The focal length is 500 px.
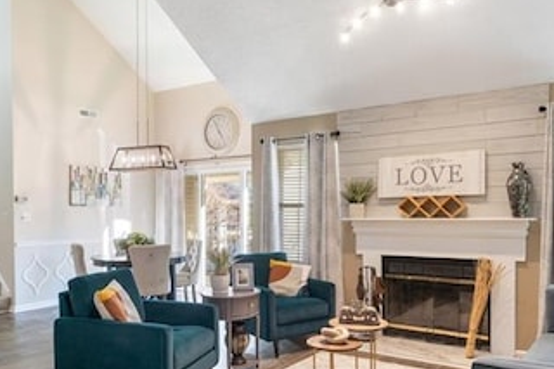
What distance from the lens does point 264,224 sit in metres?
6.27

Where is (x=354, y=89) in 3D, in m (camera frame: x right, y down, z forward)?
(0.83, -1.02, 5.46)

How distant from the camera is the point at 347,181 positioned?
18.9 ft

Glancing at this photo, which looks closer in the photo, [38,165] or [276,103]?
[276,103]

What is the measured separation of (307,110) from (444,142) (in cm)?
167

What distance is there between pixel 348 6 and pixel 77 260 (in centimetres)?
433

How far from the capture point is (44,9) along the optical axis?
733 centimetres

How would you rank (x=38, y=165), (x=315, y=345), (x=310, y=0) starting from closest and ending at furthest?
(x=315, y=345) < (x=310, y=0) < (x=38, y=165)

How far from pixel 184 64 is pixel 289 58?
364 cm

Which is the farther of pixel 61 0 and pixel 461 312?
pixel 61 0

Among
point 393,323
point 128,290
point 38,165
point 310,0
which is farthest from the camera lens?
point 38,165

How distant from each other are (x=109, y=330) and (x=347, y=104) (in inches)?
145

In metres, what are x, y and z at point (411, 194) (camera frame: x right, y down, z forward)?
(1.42, 0.12, 5.28)

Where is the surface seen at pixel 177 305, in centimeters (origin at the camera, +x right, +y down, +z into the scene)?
(-78, 95, 381)

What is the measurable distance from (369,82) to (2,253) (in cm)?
542

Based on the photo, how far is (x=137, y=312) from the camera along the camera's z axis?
11.6 ft

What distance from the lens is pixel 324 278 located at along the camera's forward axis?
574 centimetres

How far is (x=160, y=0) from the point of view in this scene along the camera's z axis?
4793 mm

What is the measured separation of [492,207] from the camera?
487cm

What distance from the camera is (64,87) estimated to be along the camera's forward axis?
757cm

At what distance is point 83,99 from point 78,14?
1316mm

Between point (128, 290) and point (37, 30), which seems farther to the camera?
point (37, 30)

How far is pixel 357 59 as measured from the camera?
5065 mm
